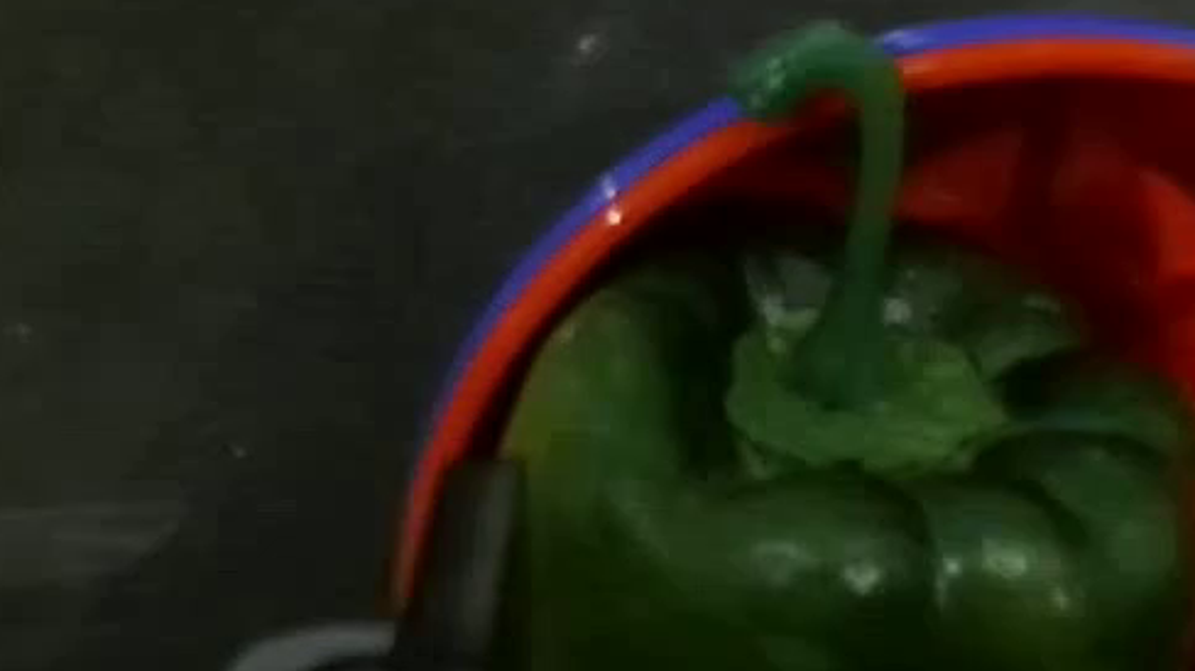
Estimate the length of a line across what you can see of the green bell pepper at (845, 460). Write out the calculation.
Real size ≈ 7.0 cm
Endpoints: (558, 324), (1191, 624)
Size in the image = sqrt((1191 - 558)^2 + (624 - 324)^2) = 700 px
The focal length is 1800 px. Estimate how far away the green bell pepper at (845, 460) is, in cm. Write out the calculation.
Distance = focal length * real size / size in the image = 1800 * 7.0 / 700 = 18.0 cm
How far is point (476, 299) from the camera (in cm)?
24.4
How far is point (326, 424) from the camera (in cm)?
24.9
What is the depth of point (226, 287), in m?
0.240
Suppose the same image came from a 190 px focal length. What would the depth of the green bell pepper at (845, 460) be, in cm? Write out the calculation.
Distance = focal length * real size / size in the image = 190 * 7.0 / 700 = 1.9 cm
